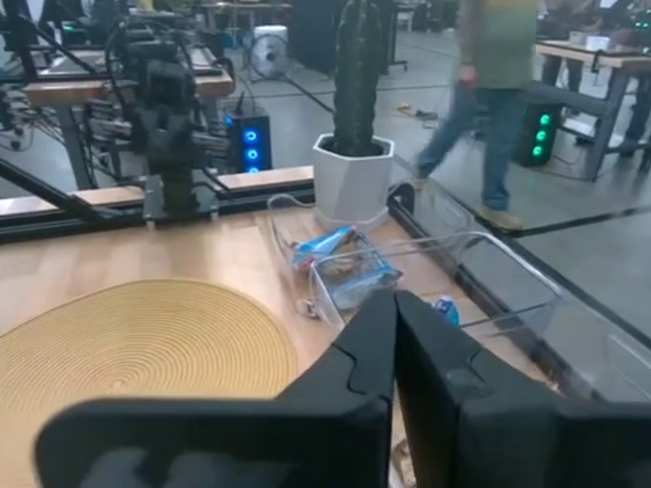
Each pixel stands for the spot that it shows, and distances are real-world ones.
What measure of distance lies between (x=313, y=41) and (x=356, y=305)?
17.317 ft

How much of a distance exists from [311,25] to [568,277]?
428.9 centimetres

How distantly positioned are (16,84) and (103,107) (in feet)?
5.21

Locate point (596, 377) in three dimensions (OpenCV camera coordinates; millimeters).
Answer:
(273, 135, 425)

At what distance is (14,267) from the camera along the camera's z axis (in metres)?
0.67

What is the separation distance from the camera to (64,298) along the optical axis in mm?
602

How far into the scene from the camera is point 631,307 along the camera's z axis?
1924mm

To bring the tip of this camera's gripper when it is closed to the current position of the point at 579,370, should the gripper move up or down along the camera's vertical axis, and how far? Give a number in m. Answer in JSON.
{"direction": "down", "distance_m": 0.114}

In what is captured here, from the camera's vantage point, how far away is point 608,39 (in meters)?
3.28

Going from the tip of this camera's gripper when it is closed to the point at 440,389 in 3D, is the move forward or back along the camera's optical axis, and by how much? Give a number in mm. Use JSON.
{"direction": "back", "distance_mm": 43}

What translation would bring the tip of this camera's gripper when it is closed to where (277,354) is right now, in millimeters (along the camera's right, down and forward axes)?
(-71, 109, 400)

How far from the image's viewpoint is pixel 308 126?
165.10 inches

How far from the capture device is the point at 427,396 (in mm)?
73

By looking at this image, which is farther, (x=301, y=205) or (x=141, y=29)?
(x=301, y=205)

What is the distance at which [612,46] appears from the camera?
324.9 centimetres

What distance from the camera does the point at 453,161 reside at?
11.587 ft

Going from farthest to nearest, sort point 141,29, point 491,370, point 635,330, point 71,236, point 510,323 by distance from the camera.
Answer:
point 635,330
point 71,236
point 141,29
point 510,323
point 491,370

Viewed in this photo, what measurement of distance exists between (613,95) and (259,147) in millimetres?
2597

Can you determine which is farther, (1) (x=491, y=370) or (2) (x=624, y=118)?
(2) (x=624, y=118)

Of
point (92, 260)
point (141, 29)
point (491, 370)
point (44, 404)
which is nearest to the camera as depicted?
point (491, 370)

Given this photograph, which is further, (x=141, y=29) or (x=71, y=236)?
(x=71, y=236)

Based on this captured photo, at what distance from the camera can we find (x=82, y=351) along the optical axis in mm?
514

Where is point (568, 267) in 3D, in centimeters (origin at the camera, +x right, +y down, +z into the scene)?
(126.9, 12.4, 221.0)

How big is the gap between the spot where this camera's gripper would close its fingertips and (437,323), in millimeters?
26

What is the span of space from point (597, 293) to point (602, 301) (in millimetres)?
60

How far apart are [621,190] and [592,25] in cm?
141.4

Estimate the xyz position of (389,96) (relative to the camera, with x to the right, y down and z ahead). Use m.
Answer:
(0.743, -1.684, 4.990)
